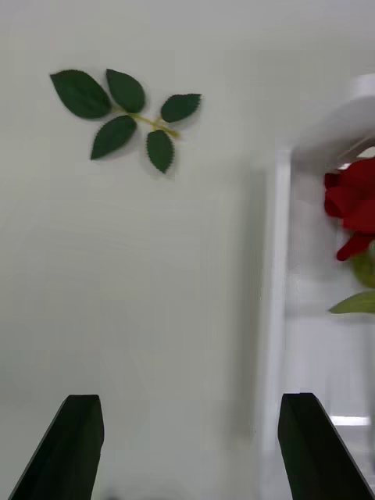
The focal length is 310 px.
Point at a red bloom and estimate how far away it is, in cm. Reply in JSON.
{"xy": [351, 195], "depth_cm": 26.5}
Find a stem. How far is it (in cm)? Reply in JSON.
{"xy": [155, 126], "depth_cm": 31.6}
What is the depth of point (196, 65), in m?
0.313
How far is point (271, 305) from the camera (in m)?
0.280
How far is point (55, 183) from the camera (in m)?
0.325
